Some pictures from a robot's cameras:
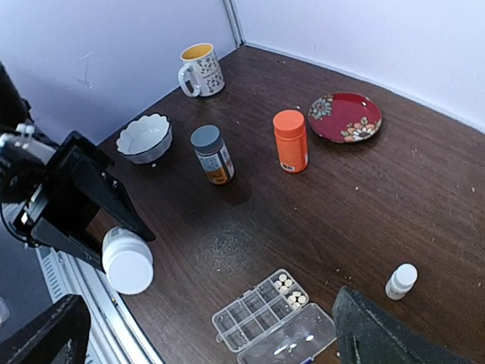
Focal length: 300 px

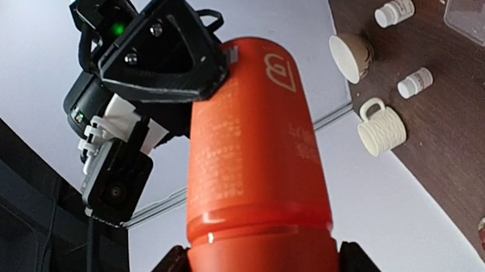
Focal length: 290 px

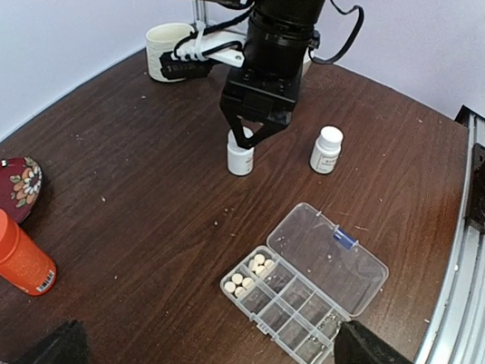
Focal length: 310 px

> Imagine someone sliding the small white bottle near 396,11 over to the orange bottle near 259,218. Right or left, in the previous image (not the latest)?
left
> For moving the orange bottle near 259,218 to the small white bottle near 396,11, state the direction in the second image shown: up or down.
up
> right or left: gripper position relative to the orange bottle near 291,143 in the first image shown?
left
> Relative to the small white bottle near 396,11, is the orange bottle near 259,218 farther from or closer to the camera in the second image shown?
closer
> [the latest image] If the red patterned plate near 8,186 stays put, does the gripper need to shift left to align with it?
yes
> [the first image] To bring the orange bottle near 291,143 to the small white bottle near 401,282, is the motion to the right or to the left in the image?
right
